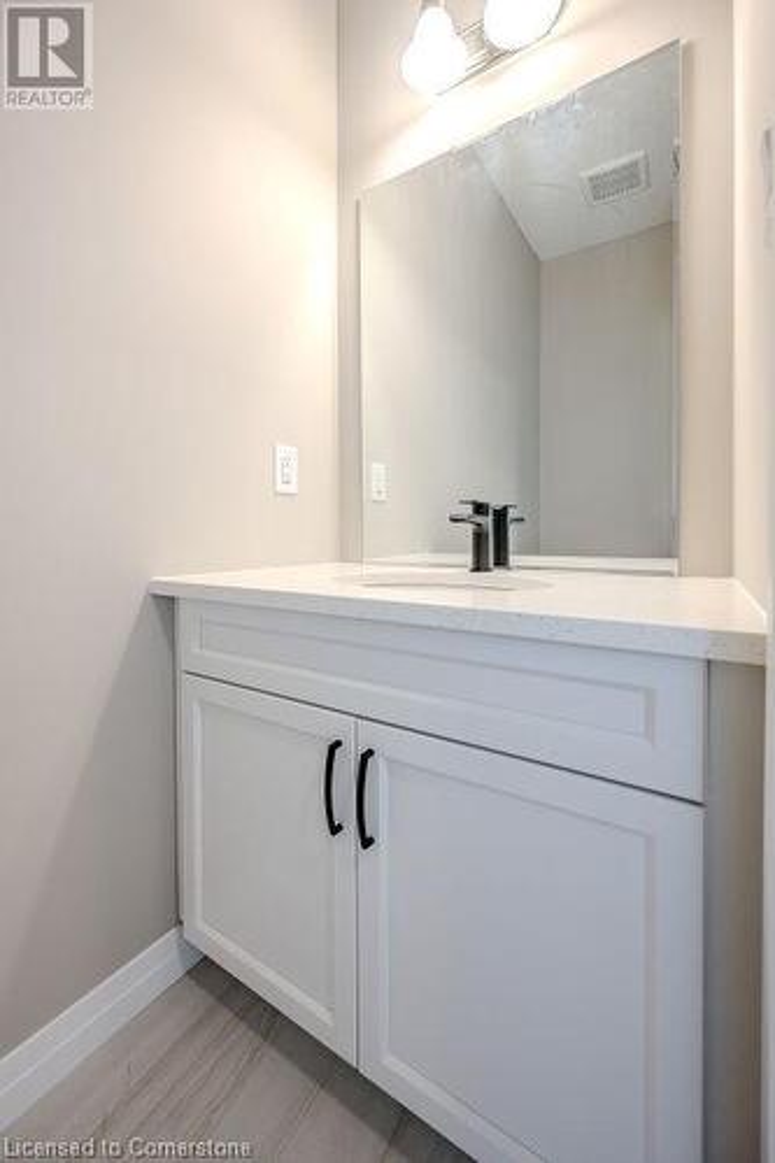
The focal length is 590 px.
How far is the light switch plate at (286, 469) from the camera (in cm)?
152.9
